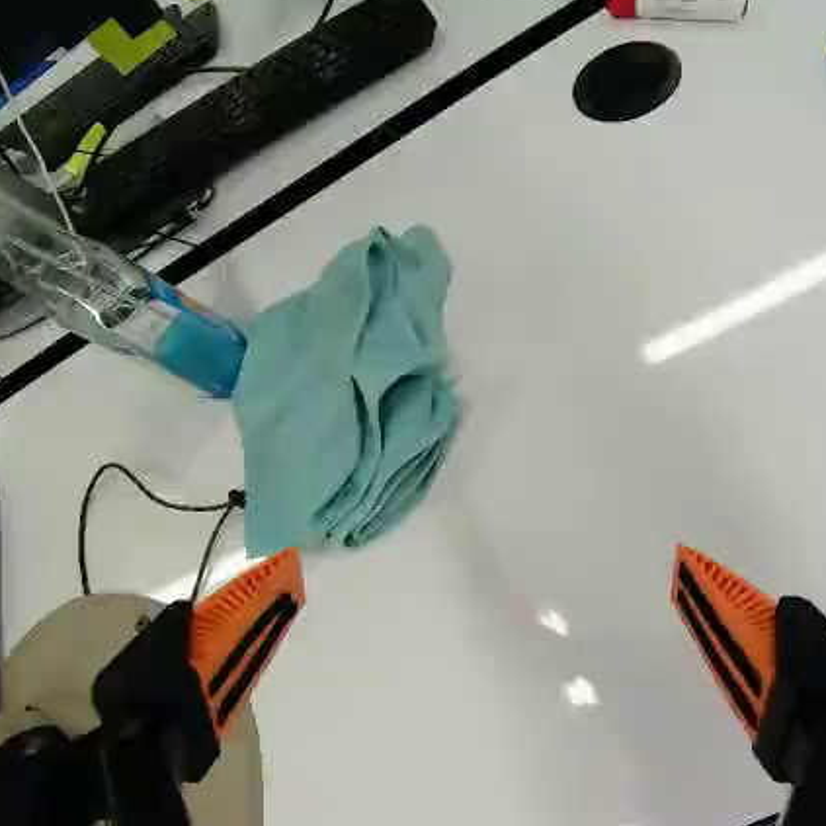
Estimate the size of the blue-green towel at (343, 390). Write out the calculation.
Physical size ≈ 24.2 cm
Edge pixels: (338, 252), (350, 544)
Apparent size = √((350 − 338)² + (544 − 252)²) = 292 px
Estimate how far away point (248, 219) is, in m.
0.49
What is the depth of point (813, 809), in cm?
8.8
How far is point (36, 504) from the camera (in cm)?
46.5
